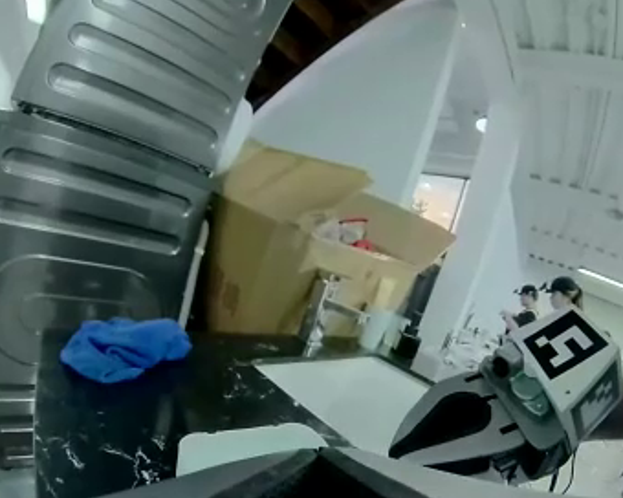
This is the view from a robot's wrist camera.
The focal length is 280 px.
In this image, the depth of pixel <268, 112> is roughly 7 feet.
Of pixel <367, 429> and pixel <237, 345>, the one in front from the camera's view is pixel <367, 429>.
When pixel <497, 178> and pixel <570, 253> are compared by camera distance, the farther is pixel <570, 253>.
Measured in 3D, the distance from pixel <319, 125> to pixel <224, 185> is 4 feet.
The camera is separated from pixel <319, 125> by 6 feet.
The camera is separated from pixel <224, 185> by 3 feet.
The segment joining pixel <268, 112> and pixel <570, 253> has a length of 14 feet.
